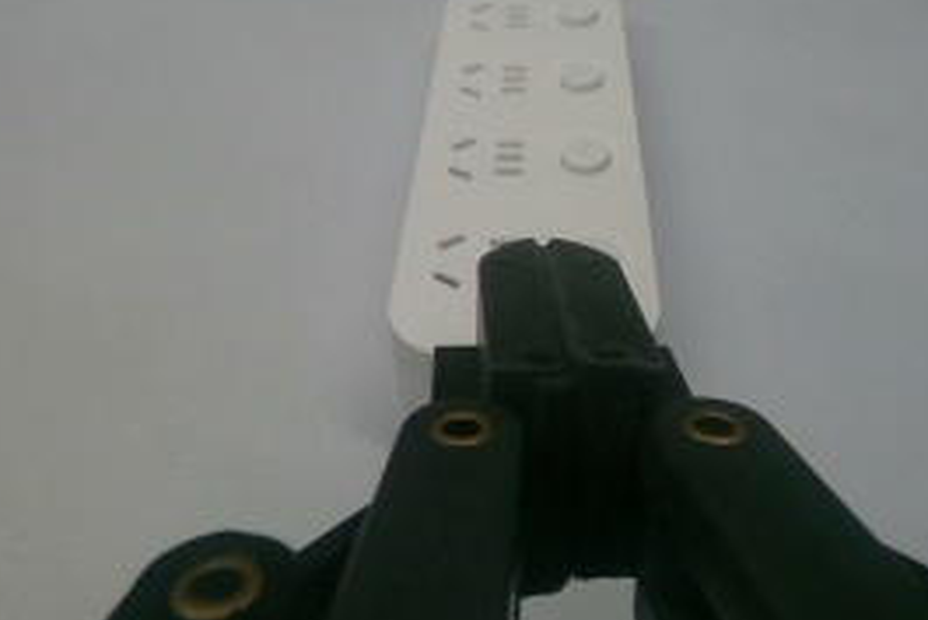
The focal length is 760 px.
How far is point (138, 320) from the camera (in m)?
0.232
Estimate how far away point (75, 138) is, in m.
0.302
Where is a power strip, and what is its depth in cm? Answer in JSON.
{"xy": [530, 152], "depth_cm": 22.9}
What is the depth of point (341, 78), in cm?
32.0
